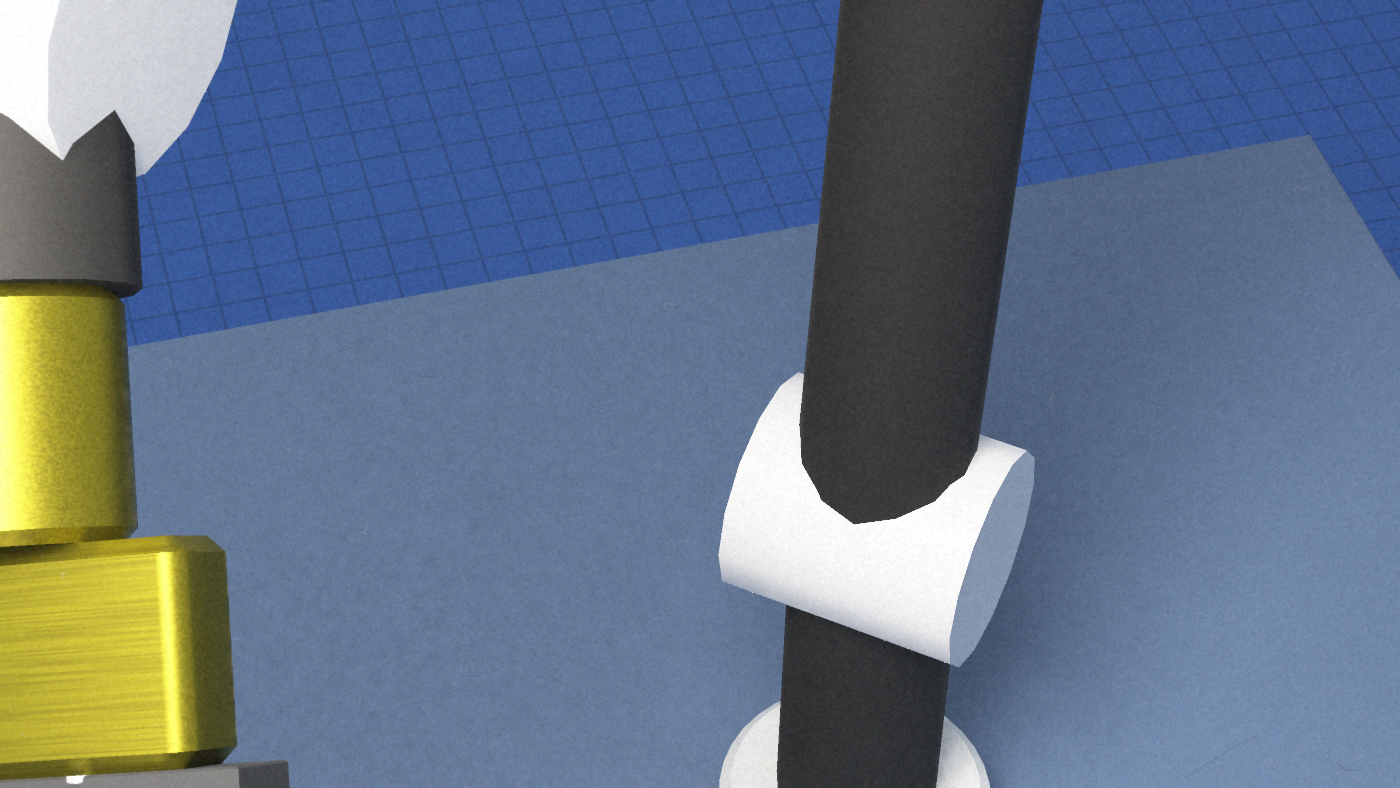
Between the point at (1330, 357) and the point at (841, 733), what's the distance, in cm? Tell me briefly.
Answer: Somewhere around 37.0 centimeters.
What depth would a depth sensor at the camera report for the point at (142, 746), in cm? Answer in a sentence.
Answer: It's roughly 63.3 centimeters from the lens.
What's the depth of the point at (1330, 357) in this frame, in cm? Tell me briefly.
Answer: 136.8 centimeters.
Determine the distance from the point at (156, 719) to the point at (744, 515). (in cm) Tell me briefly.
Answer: Best guess: 42.3 centimeters.
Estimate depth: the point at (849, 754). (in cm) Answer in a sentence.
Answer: The camera is 110.5 centimeters from the point at (849, 754).
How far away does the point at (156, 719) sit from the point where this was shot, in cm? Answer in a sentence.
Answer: It's roughly 63.2 centimeters from the lens.
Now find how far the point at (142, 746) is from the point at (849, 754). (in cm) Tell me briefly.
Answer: Roughly 50.2 centimeters in a straight line.
